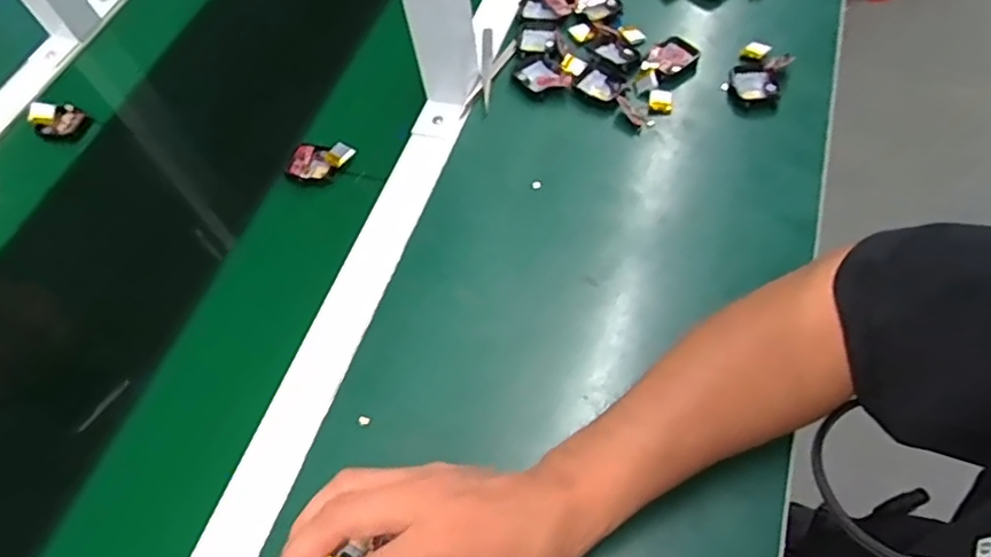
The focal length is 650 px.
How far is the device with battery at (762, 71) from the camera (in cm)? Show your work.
Edges: (771, 46), (743, 108)
Physical span ≈ 5.9 cm
Span in pixels = √((771 − 743)² + (108 − 46)²) = 68 px
Depth = focal length × physical span / span in pixels = 650 × 5.9 / 68 = 56.4 cm
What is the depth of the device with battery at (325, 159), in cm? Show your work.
Edges: (290, 158), (355, 155)
Physical span ≈ 5.6 cm
Span in pixels = √((355 − 290)² + (158 − 155)²) = 65 px
Depth = focal length × physical span / span in pixels = 650 × 5.6 / 65 = 56.0 cm
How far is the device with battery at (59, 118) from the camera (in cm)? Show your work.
Edges: (27, 118), (92, 121)
Physical span ≈ 6.3 cm
Span in pixels = √((92 − 27)² + (121 − 118)²) = 65 px
Depth = focal length × physical span / span in pixels = 650 × 6.3 / 65 = 63.0 cm
